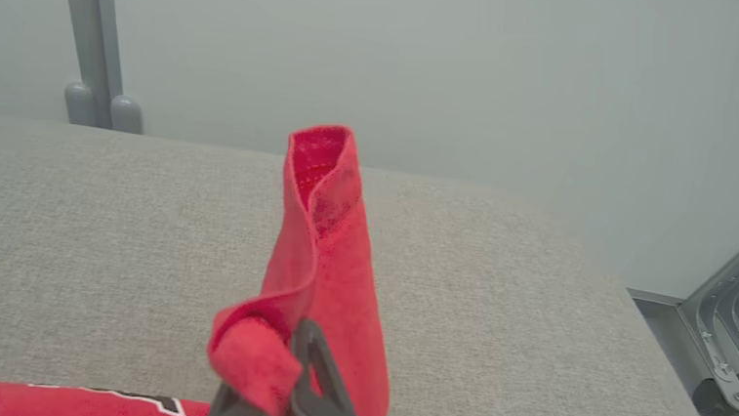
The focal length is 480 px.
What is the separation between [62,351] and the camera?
19.7 cm

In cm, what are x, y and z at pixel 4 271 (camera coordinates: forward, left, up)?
(22.0, 19.0, -3.0)

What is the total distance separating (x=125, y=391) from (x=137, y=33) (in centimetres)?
51.3

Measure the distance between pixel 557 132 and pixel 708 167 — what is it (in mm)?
220

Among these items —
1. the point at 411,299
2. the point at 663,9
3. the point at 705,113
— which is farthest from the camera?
the point at 705,113

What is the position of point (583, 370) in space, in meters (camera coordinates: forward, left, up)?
(0.305, -0.127, -0.098)

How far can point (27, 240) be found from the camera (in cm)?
24.2

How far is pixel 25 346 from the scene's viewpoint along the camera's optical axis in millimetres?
192

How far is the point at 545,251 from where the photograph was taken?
39.5 cm

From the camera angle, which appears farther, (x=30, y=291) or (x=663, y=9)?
(x=663, y=9)

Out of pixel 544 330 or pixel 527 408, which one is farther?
pixel 544 330

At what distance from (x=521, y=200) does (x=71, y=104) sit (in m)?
0.569

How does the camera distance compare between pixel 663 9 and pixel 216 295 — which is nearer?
pixel 216 295

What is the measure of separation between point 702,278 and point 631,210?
225 millimetres

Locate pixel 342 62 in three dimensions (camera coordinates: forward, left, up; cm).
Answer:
(62.3, 3.7, 17.3)

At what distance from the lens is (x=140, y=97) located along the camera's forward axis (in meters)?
0.624

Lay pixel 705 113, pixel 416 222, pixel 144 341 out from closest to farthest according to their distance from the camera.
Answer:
pixel 144 341 → pixel 416 222 → pixel 705 113

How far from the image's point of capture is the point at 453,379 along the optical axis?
26.3cm

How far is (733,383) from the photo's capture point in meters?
0.827

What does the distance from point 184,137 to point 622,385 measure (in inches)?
22.78

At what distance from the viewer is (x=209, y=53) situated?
0.600 metres

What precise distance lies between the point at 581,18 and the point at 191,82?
1.491 feet

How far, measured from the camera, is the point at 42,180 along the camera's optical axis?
0.287 m
